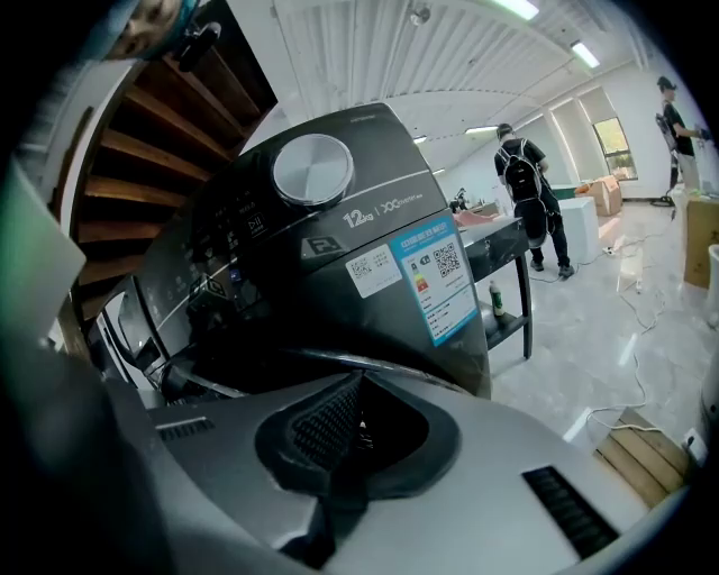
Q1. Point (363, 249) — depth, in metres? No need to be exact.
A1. 0.14 metres

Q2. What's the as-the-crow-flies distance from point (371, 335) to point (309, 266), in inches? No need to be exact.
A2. 3 inches

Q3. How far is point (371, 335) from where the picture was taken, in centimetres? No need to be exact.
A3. 15 centimetres

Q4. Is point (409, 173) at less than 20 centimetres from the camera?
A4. yes

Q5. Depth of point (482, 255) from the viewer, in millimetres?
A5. 564 millimetres

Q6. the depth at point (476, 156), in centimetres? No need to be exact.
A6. 425 centimetres

